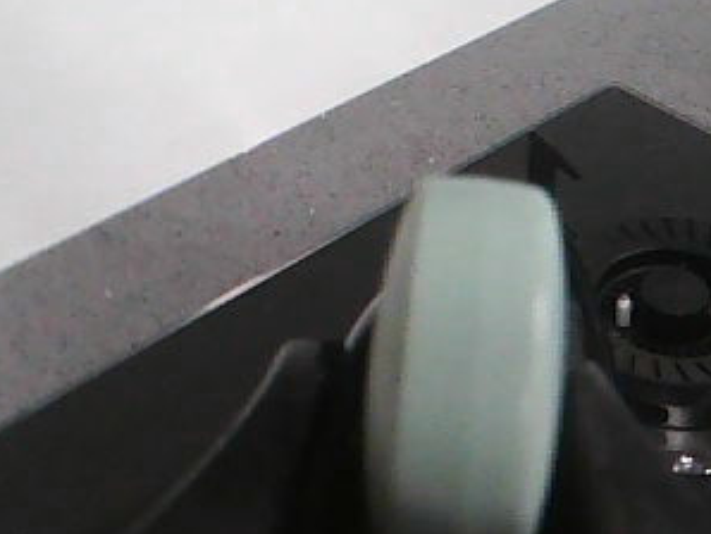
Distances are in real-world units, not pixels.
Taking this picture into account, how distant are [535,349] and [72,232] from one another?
1.822ft

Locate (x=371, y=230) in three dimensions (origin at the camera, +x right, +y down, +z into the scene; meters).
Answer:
(0.008, -0.020, 0.619)

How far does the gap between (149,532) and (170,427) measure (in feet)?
1.48

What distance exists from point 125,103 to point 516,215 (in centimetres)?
52.2

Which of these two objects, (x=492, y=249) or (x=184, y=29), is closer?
(x=492, y=249)

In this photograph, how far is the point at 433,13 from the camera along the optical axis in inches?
28.16

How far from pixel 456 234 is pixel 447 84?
0.63 meters

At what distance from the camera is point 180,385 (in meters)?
0.55

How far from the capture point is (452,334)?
97 millimetres

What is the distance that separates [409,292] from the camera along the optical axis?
0.10 metres

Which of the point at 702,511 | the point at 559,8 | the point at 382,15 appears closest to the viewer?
the point at 702,511

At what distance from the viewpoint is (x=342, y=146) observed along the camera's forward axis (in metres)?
0.68

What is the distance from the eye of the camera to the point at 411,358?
0.10 meters

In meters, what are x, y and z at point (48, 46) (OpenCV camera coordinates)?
(-0.144, -0.104, 0.560)

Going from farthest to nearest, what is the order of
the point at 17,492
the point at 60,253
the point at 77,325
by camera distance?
the point at 60,253, the point at 77,325, the point at 17,492

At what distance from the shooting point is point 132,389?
54.8 cm

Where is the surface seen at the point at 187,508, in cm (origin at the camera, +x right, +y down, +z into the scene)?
(-1.2, 1.7, 8.8)

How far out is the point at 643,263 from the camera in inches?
20.84

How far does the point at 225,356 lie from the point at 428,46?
0.27 meters

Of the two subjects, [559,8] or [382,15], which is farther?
[559,8]

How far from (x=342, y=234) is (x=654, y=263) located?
0.558 ft

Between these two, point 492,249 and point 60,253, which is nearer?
point 492,249

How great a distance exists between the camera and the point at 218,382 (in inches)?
21.52
